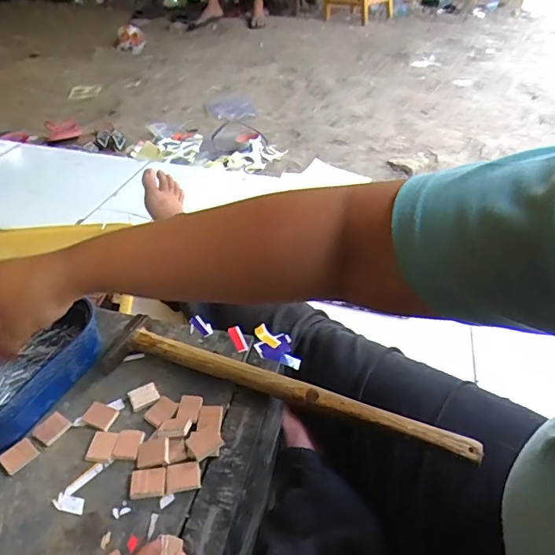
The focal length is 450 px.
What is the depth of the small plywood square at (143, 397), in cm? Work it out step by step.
Opposite edges: (129, 403), (157, 390)
Physical span: about 2.7 cm
Span in the image = sqrt((157 - 129)^2 + (403 - 390)^2) = 31 px
Distance = focal length * physical span / span in the image = 450 * 2.7 / 31 = 39.2 cm
